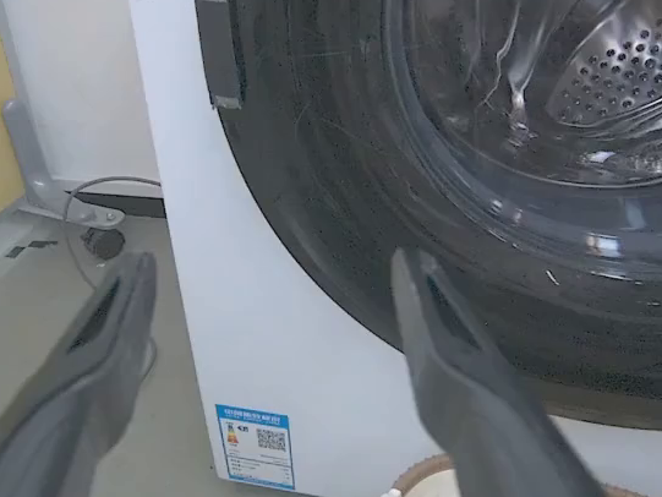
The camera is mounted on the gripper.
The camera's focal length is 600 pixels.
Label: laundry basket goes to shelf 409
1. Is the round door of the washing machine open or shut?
The round door looks shut.
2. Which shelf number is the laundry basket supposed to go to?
It should go to shelf 409.
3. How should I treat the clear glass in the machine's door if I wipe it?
gently, with a soft cloth
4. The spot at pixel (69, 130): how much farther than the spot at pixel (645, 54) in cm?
Approximately 69.1 centimeters.
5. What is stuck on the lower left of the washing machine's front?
a blue and white label
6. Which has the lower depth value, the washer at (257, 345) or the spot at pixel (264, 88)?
The spot at pixel (264, 88).
